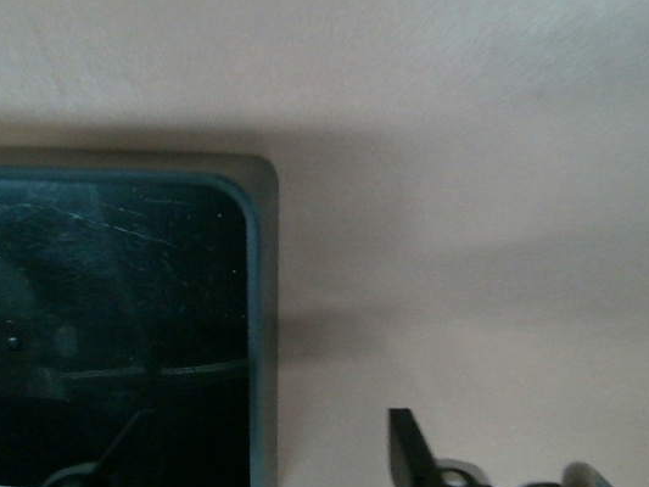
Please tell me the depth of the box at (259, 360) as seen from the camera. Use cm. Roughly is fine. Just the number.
16
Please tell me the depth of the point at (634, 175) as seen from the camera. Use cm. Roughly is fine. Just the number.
21
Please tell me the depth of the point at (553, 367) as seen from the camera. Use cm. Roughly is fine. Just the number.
25
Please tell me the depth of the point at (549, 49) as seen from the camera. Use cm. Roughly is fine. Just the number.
20
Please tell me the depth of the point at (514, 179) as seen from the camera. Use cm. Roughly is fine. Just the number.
22
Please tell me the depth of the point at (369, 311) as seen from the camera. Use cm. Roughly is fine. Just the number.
24
